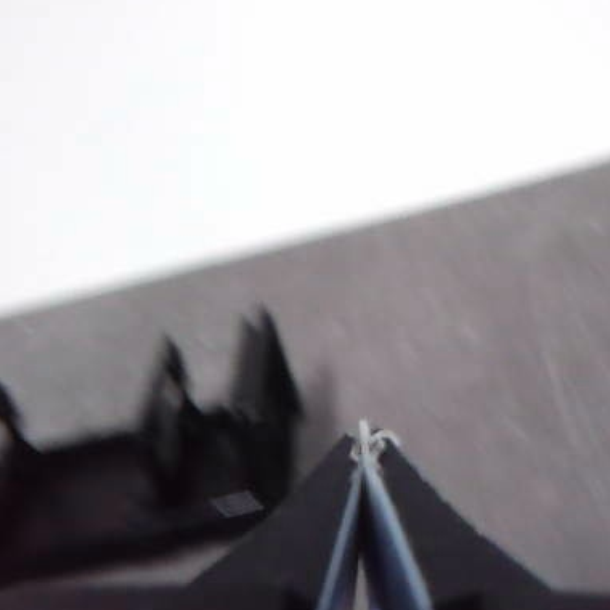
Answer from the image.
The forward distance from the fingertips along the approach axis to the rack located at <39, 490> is 27.6 cm.
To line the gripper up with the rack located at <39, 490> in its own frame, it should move 21.1 cm to the left and 20.3 cm down.
